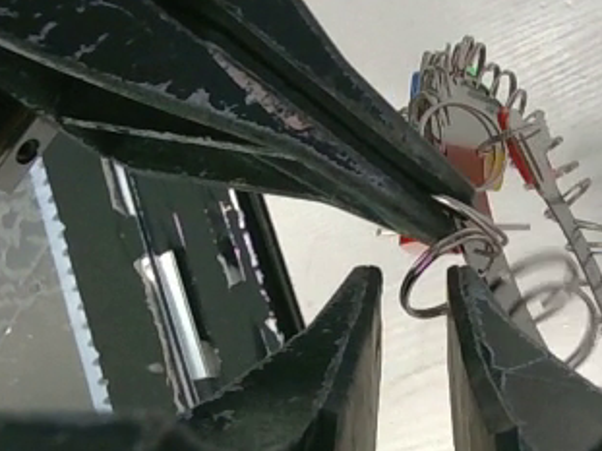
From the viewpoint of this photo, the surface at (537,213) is 32 centimeters away.
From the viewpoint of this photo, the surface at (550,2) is 32 centimeters away.
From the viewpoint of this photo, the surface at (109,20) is 12 centimeters away.
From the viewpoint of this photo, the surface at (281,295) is 39 centimeters away.
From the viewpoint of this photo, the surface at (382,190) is 14 centimeters away.
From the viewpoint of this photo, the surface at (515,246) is 33 centimeters away.
